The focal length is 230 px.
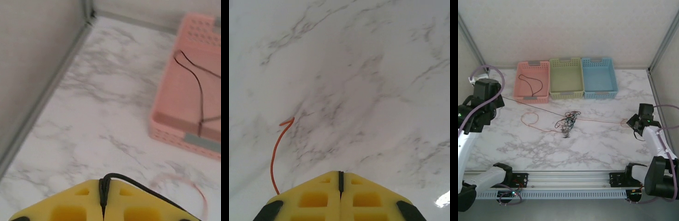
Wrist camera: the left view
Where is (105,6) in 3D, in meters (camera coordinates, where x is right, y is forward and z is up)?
(-0.014, 0.658, 0.289)

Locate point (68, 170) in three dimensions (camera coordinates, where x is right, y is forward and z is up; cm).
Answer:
(-8.0, 44.0, -11.6)

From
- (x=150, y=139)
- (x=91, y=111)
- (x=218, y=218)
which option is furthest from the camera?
(x=91, y=111)

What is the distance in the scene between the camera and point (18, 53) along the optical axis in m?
0.465

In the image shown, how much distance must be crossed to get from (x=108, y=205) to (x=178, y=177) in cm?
39.2

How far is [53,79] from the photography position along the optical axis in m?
0.556

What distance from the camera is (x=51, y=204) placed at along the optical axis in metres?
0.070

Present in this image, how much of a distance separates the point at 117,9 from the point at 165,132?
404mm

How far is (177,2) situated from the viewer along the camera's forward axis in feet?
1.861

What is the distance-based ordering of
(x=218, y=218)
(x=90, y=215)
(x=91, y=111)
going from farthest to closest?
(x=91, y=111) > (x=218, y=218) > (x=90, y=215)

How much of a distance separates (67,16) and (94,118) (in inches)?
11.74

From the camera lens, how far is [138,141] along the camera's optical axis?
0.466 m

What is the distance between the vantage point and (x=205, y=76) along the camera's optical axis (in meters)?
0.532

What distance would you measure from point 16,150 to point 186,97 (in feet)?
1.238

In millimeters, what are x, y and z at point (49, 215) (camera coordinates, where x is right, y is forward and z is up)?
(-18, 66, -31)

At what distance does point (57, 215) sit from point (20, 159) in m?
0.420

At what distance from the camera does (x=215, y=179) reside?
1.395 ft

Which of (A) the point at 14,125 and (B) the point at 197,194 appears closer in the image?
(B) the point at 197,194

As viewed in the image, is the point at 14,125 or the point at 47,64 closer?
the point at 14,125

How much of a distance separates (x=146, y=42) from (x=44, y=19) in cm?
25.3

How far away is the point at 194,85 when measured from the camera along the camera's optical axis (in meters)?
0.522

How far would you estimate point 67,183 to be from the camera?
428 mm

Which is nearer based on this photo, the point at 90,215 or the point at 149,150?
the point at 90,215
